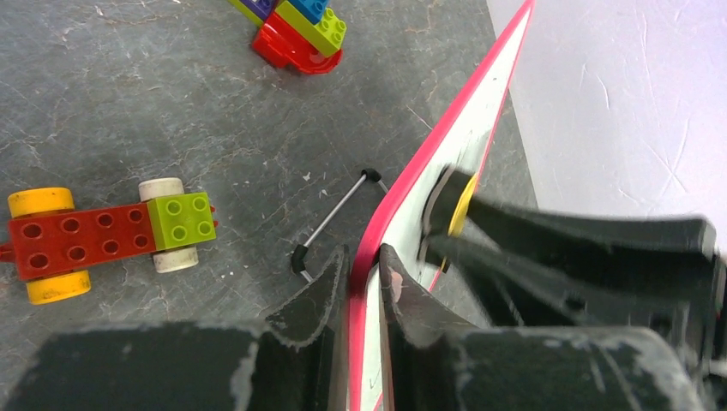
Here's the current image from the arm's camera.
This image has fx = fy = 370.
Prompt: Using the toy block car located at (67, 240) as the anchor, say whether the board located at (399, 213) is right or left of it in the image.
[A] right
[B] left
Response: [A]

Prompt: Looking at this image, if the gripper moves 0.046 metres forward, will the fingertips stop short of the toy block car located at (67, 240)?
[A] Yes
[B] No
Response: [B]

